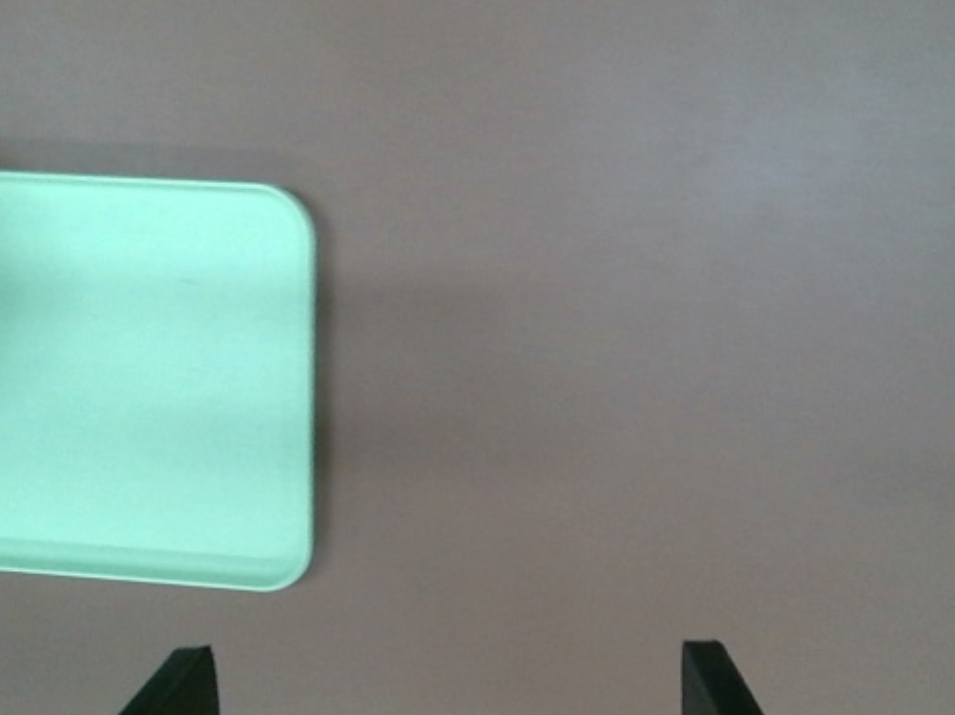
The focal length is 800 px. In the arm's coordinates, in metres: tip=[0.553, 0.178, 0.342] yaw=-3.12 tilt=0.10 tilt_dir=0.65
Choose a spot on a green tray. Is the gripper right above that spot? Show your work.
Green tray: pixel (76, 351)
Where the gripper would land: (524, 370)
Gap right in the picture ≈ -0.289 m
Gap up in the picture ≈ 0.013 m
Picture right, in the arm's axes = (cos(yaw), sin(yaw)) = (cos(-3.12), sin(-3.12)) = (-1.000, -0.022)
Picture up, in the arm's axes = (-sin(yaw), cos(yaw)) = (0.022, -1.000)
Move = gap right × picture right + gap up × picture up = -0.289 × (-1.000, -0.022) + 0.013 × (0.022, -1.000) = (0.289, -0.007) m
Goal = tip + move = (0.553, 0.178) + (0.289, -0.007) = (0.842, 0.171) m
Length of the move = √(0.289² + (-0.007)²) = 0.289 m
Lined up (within 0.02 m)? 0.289 ≥ 0.02, so no
